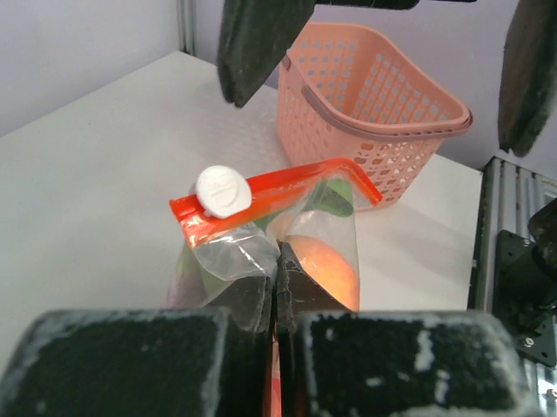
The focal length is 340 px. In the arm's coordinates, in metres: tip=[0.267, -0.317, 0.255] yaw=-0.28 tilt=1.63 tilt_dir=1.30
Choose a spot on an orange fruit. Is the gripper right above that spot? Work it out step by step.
Orange fruit: at (322, 262)
Where the gripper would land: (247, 399)
Gap right in the image ≈ 0.024 m
Gap up in the image ≈ 0.004 m
Image right, in the arm's axes = (cos(yaw), sin(yaw)) = (cos(-0.28), sin(-0.28)) = (0.961, -0.276)
Image up, in the arm's axes = (-sin(yaw), cos(yaw)) = (0.276, 0.961)
Move = gap right × image right + gap up × image up = 0.024 × (0.961, -0.276) + 0.004 × (0.276, 0.961) = (0.024, -0.003) m
Goal = tip + move = (0.267, -0.317) + (0.024, -0.003) = (0.291, -0.320) m
Length of the move = √(0.024² + (-0.003)²) = 0.024 m
Lined up (within 0.02 m)? 0.024 ≥ 0.02, so no
